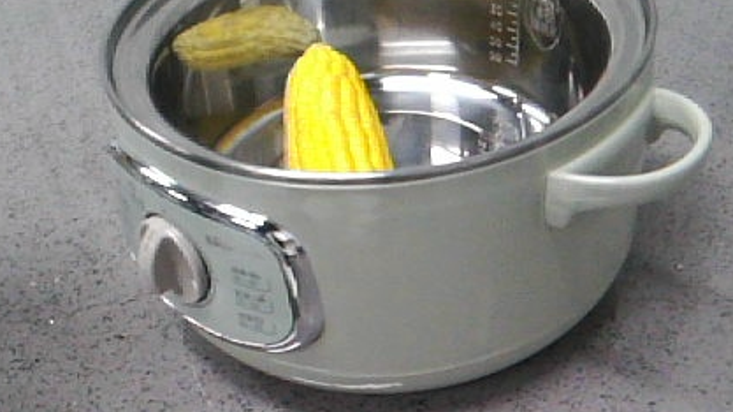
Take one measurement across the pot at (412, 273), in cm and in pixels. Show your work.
Physical size ≈ 23.2 cm
Opposite edges: (113, 158), (705, 158)
Apparent size = 705 - 113 = 592 px
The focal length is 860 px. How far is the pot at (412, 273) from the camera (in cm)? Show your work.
Depth = focal length × physical size / apparent size = 860 × 23.2 / 592 = 33.7 cm
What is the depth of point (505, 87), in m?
0.465
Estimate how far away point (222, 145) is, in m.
0.455
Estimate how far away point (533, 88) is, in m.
0.452
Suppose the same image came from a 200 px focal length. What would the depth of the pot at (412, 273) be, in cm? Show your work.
Depth = focal length × physical size / apparent size = 200 × 23.2 / 592 = 7.8 cm
